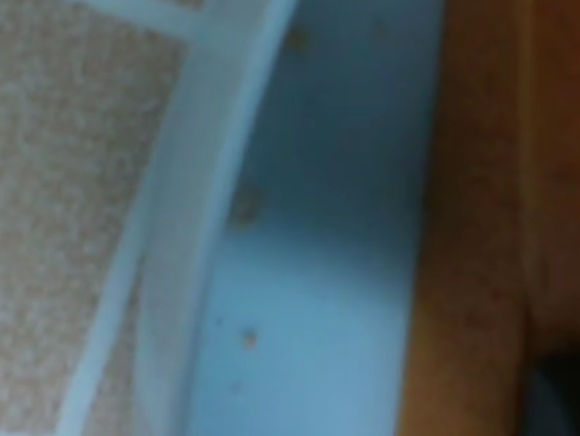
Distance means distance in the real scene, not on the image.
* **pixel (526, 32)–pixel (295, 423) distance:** 4.2 centimeters
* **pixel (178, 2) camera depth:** 11.8 centimeters
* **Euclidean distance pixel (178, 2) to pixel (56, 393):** 3.8 centimeters
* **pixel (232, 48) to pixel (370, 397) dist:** 3.7 centimeters
